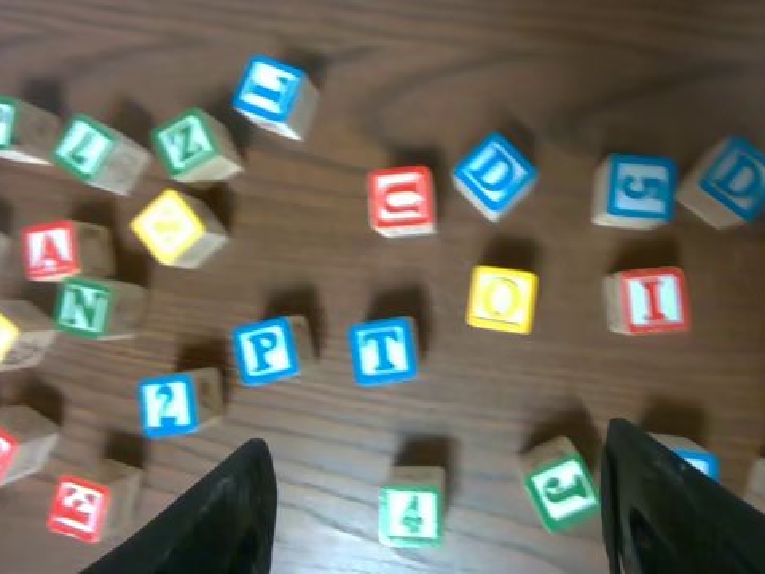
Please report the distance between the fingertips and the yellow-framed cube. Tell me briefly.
That's about 16.6 cm.
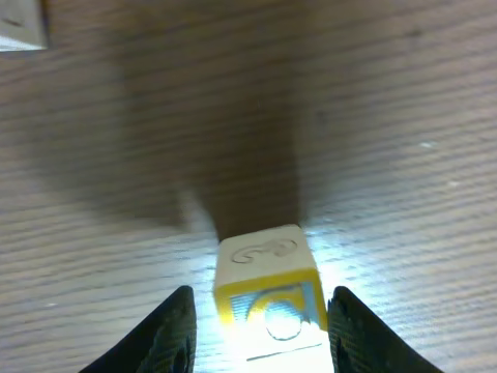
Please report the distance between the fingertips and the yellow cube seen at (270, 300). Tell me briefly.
That's about 0.8 cm.
